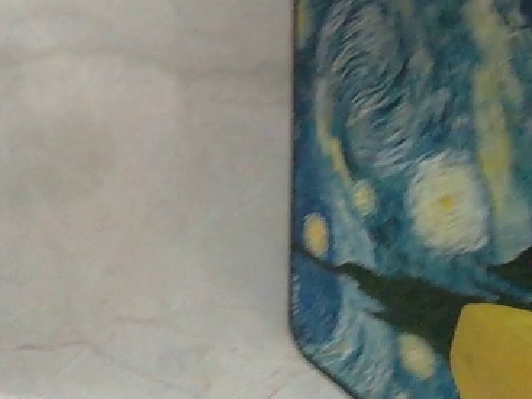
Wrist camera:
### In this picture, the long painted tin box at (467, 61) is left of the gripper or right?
From what I can see, right.

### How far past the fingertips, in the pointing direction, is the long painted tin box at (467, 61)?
That'd be 8.6 cm.

